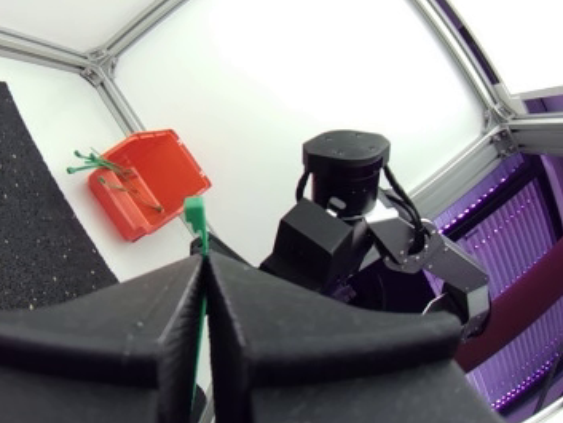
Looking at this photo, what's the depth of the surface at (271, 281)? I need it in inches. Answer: 3.0
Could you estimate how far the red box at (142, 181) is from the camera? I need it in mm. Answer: 718
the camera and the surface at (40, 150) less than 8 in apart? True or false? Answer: False.
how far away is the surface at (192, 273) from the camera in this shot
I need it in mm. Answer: 81
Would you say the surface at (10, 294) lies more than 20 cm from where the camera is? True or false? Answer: True.
